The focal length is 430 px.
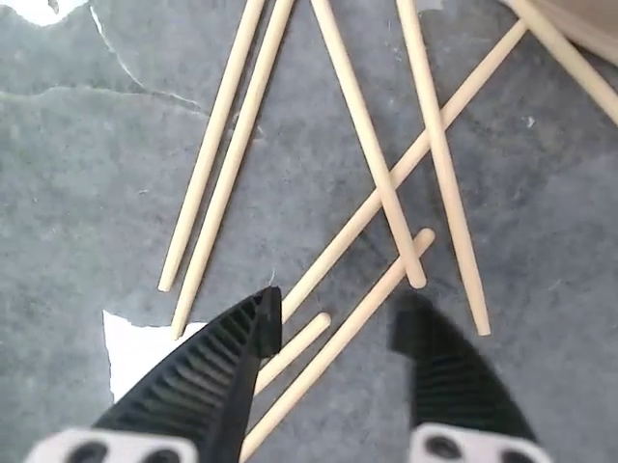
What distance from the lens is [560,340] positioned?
0.16m

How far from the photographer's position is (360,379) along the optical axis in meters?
0.16

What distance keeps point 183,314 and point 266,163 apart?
6.5 centimetres

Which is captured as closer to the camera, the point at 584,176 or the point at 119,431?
the point at 119,431

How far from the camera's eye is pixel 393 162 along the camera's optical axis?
155mm

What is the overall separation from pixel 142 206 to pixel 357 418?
0.11m

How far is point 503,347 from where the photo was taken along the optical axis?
0.16 meters

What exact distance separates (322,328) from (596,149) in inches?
4.51

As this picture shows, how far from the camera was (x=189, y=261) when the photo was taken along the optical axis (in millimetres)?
162

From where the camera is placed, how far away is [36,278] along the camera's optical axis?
0.17 m

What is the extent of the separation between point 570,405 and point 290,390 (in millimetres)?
101

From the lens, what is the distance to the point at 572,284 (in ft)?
0.51

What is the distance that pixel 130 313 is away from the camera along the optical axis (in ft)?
0.54

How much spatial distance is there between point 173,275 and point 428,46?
0.12 metres

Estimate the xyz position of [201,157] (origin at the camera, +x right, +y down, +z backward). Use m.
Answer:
(-0.042, -0.027, -0.158)

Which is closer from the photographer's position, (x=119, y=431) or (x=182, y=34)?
(x=119, y=431)

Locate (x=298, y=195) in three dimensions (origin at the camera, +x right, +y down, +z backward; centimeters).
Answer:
(-0.7, -1.3, -15.8)

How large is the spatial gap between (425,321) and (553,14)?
0.362ft

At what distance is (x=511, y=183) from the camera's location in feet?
0.50

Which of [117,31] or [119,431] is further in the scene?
[117,31]

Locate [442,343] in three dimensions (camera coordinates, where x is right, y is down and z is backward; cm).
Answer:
(2.9, 2.7, -10.4)
